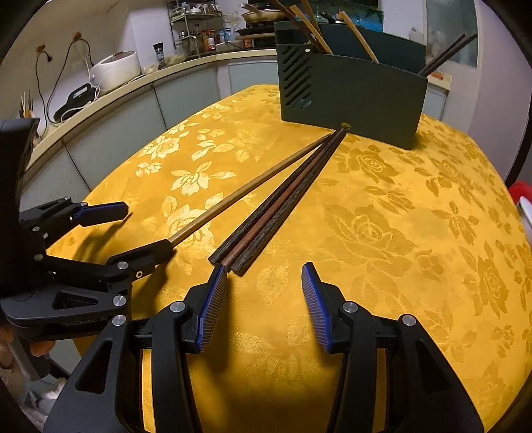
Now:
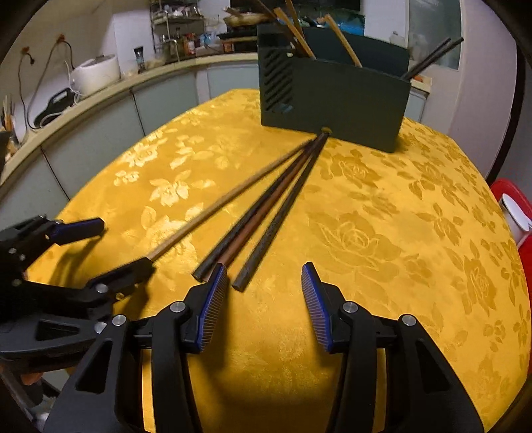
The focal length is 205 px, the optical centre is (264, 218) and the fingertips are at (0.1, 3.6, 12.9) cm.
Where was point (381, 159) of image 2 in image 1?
[399, 155]
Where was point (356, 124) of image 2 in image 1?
[374, 120]
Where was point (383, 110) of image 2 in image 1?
[400, 106]
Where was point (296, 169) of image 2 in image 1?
[314, 162]
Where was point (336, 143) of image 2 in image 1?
[355, 138]
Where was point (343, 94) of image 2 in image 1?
[361, 90]
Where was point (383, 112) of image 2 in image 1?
[401, 108]
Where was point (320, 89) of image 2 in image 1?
[338, 85]
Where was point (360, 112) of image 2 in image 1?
[378, 108]
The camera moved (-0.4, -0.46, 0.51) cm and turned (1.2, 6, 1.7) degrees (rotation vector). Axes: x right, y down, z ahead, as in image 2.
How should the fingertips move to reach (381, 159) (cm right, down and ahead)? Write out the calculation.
Same point in image 1: (399, 155)
Lens distortion: too large to triangulate
Depth ≈ 23.5 cm
Right of the camera ≈ 15.7 cm
Down from the camera ≈ -7.9 cm
Offset = (right, down, depth) - fingertips = (15.7, -7.9, 23.5) - (0.1, 3.6, 12.9) = (15.6, -11.5, 10.6) cm
Between the fingers? no
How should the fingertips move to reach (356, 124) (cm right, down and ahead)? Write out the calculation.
Same point in image 1: (374, 120)
Lens distortion: too large to triangulate
Depth ≈ 24.1 cm
Right of the camera ≈ 12.7 cm
Down from the camera ≈ -12.9 cm
Offset = (right, down, depth) - fingertips = (12.7, -12.9, 24.1) - (0.1, 3.6, 12.9) = (12.6, -16.5, 11.2) cm
Between the fingers? no
